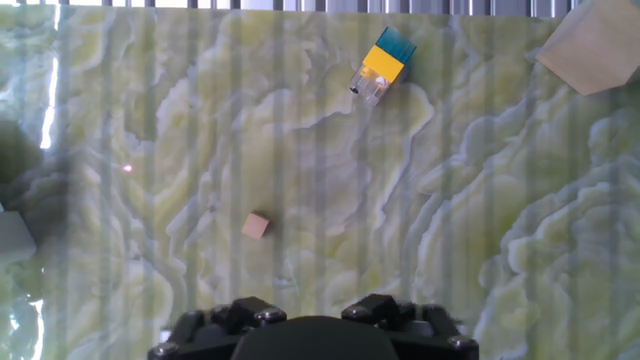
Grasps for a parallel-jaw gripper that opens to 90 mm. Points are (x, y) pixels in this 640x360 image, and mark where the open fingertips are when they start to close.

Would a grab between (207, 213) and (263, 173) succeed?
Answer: No

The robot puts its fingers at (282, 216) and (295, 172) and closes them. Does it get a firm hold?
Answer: No

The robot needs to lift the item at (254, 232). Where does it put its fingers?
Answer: [[237, 215], [276, 233]]

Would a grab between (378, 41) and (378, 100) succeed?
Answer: No

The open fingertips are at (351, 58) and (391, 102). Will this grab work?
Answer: Yes

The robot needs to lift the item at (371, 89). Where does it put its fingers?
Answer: [[354, 53], [402, 88]]

